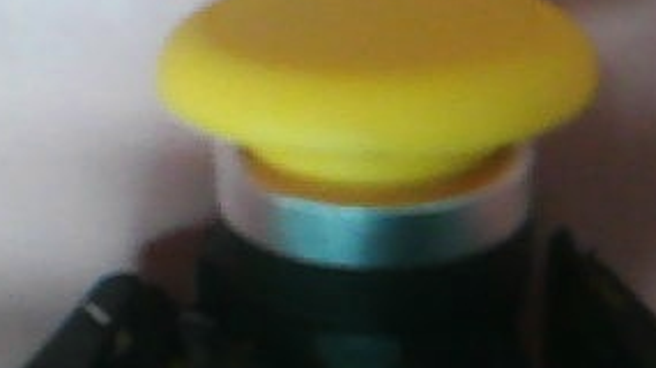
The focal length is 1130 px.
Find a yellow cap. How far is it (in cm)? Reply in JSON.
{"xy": [357, 79], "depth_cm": 9.5}
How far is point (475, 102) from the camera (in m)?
0.10
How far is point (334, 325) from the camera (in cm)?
9.8
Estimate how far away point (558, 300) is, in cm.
11.4
